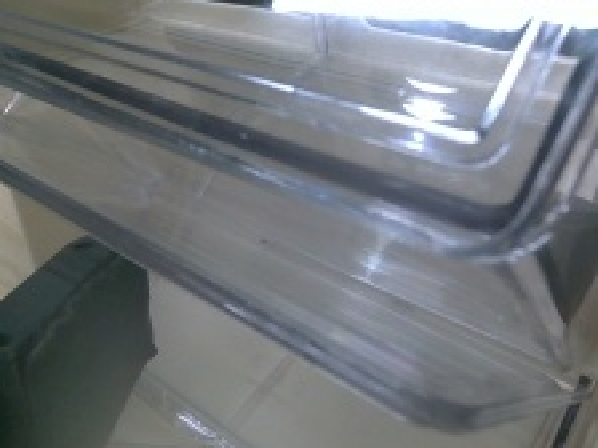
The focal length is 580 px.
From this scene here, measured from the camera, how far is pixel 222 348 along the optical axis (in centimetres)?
29.5

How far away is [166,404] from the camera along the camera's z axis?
0.279 meters

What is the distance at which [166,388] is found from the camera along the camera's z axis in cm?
28.5

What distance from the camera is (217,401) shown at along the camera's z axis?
274 millimetres

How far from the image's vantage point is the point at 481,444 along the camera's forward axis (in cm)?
23.3

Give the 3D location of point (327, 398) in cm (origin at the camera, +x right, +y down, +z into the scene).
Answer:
(1.3, 7.9, 26.2)

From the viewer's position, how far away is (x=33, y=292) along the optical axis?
7.5cm

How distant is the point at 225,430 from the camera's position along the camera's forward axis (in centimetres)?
26.2

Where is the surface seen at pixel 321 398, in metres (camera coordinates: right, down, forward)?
(0.011, 0.079, 0.263)

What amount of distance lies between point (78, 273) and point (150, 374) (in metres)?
0.230

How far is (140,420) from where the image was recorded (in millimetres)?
276

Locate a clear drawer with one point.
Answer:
(487, 297)
